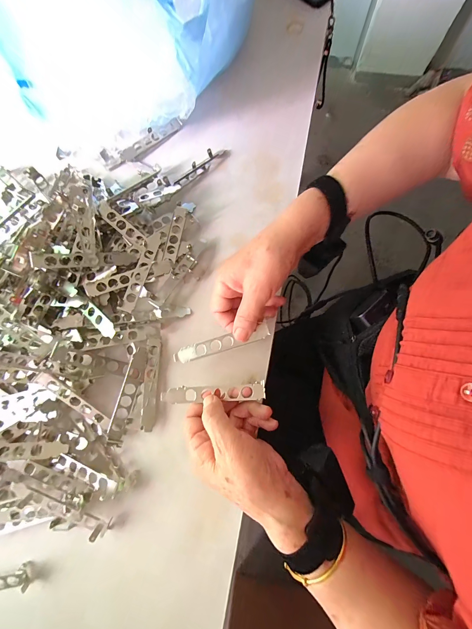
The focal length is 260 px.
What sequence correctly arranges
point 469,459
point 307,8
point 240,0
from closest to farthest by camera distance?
point 469,459 → point 240,0 → point 307,8

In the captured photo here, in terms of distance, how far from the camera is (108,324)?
318 millimetres

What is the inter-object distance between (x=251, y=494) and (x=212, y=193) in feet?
1.29

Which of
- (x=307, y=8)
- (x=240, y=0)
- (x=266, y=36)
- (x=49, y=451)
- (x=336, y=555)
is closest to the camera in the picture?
(x=336, y=555)

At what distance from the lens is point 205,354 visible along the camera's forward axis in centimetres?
31.3

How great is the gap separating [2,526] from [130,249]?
0.37 m

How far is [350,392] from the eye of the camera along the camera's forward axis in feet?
1.14

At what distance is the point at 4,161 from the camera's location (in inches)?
16.55

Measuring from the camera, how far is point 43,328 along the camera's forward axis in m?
0.33

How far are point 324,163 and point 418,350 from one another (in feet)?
3.40

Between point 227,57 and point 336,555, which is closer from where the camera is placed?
point 336,555

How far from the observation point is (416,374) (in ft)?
0.66

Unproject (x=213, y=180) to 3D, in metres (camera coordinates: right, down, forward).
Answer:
(-0.036, -0.212, 0.411)

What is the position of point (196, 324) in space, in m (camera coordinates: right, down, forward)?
(-0.056, 0.014, 0.362)

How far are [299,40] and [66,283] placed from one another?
0.64 m

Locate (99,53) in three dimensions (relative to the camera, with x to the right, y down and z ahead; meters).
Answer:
(-0.200, -0.383, 0.380)

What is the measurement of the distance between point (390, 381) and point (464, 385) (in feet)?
0.17

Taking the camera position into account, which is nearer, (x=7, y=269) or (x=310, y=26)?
(x=7, y=269)

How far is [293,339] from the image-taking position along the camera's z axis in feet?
1.39

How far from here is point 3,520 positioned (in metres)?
0.30

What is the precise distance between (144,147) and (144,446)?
45.3 centimetres

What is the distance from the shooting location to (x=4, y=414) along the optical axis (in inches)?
12.33

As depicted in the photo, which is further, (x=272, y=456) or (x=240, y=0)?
(x=240, y=0)
